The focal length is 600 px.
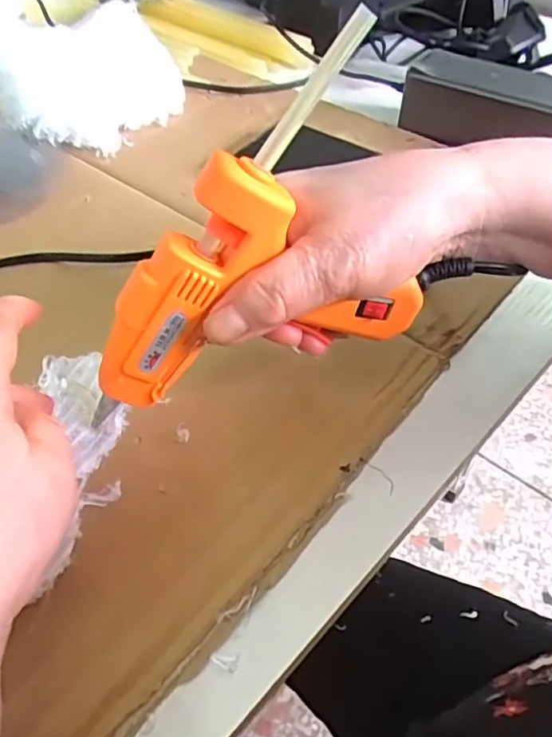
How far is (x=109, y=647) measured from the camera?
0.709 feet

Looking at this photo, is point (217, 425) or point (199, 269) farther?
point (217, 425)

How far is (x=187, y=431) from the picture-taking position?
0.277 m

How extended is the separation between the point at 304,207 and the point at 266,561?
14.0cm

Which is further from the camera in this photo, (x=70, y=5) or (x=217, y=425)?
(x=70, y=5)

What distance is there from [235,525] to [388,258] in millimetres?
124

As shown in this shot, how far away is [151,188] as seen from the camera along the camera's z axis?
1.392ft

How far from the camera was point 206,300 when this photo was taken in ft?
0.767

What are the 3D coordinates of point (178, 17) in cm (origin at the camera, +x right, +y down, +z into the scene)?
(-10.3, -37.0, 63.1)

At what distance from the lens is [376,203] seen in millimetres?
223

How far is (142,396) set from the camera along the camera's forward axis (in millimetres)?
256

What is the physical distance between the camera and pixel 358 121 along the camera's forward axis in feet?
1.591

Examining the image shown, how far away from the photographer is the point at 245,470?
0.268 metres

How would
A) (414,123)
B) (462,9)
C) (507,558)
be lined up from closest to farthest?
(414,123) → (462,9) → (507,558)

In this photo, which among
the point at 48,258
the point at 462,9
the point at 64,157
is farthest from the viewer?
the point at 462,9

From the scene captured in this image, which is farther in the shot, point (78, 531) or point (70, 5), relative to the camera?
point (70, 5)

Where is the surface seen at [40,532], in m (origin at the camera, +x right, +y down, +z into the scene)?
(-0.071, 0.049, 0.181)

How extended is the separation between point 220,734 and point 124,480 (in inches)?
4.08

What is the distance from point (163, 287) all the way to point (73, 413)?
9.2cm

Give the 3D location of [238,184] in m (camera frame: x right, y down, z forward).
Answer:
(-0.013, -0.064, 0.210)

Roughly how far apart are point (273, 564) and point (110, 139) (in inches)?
13.95

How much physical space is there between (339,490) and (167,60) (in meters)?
0.426

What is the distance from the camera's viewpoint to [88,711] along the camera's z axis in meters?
0.205
